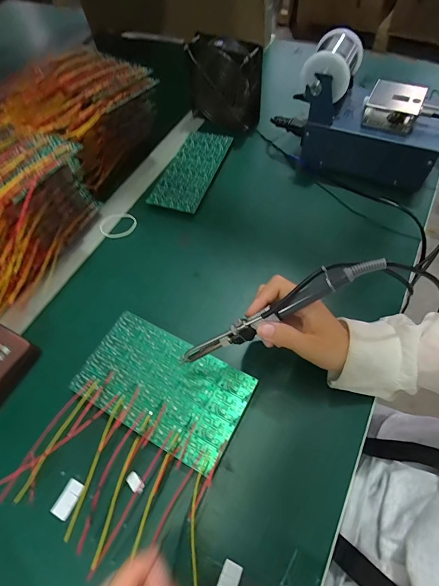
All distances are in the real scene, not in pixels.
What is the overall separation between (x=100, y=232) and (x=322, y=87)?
1.136ft

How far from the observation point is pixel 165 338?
36.7cm

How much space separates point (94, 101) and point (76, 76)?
64mm

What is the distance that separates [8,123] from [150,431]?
393mm

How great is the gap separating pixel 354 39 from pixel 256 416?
47.2cm

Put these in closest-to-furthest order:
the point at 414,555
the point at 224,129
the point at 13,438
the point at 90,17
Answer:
the point at 414,555
the point at 13,438
the point at 224,129
the point at 90,17

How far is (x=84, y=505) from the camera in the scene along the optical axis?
30.2 cm

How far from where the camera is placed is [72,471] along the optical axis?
0.319m

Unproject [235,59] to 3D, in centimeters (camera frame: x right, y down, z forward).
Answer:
(2.3, -33.3, 46.8)

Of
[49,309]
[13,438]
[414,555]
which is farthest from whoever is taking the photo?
[49,309]

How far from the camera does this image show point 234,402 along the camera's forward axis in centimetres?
32.9

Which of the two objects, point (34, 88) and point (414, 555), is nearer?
point (414, 555)

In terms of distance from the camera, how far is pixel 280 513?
29.6 cm

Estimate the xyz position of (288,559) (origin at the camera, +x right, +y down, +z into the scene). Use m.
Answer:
(0.058, 0.225, 0.278)

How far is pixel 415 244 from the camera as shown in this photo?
0.429 m

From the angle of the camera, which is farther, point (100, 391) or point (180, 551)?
point (100, 391)

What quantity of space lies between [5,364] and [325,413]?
0.339 meters

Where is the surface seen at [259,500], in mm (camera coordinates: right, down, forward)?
(37, 190, 302)

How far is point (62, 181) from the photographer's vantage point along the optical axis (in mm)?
405

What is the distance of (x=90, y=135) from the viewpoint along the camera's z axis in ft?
1.454

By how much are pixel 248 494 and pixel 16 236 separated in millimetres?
361

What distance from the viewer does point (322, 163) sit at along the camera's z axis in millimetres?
494

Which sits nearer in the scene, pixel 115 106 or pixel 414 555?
pixel 414 555
